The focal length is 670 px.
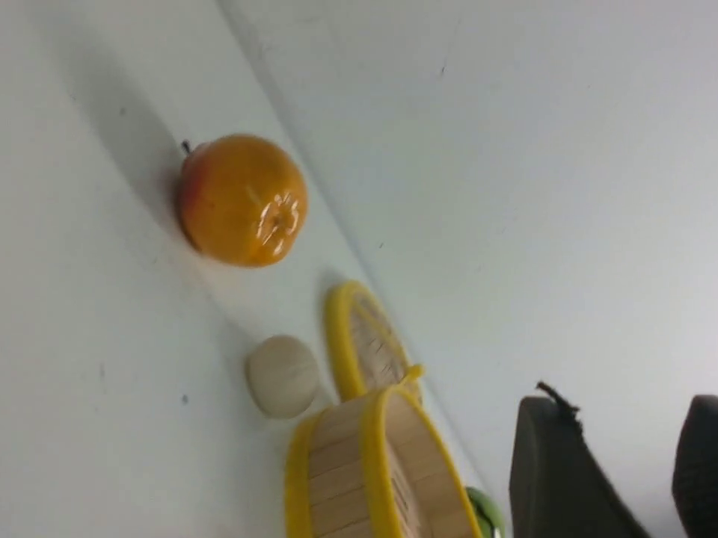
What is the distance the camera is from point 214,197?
394 millimetres

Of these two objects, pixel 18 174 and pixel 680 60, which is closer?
pixel 18 174

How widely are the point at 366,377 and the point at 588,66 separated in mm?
393

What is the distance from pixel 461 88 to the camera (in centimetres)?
71.5

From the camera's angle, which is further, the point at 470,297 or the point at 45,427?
the point at 470,297

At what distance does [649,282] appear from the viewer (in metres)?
0.832

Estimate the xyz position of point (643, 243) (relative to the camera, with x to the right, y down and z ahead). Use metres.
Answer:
(0.338, -0.030, 0.804)

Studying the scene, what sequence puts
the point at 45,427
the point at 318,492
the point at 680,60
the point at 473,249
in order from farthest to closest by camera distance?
1. the point at 473,249
2. the point at 680,60
3. the point at 318,492
4. the point at 45,427

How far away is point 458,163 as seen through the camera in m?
0.762

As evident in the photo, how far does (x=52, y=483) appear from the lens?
244mm

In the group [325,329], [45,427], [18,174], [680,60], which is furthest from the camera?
[680,60]

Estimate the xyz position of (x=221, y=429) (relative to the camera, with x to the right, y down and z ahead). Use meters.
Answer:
(-0.075, 0.088, 0.370)

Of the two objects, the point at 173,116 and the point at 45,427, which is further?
the point at 173,116

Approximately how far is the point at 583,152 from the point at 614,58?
103 millimetres

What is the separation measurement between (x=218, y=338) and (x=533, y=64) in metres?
0.467

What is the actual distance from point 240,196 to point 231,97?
25.7cm

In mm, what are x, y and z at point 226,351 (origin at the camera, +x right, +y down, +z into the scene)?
(-81, 50, 410)

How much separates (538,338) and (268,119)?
0.451 metres

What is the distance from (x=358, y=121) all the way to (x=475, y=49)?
0.468ft

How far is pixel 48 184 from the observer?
31.2 cm

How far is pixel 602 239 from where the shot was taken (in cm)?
80.3

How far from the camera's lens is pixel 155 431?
0.313 m

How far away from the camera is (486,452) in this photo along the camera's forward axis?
3.292ft
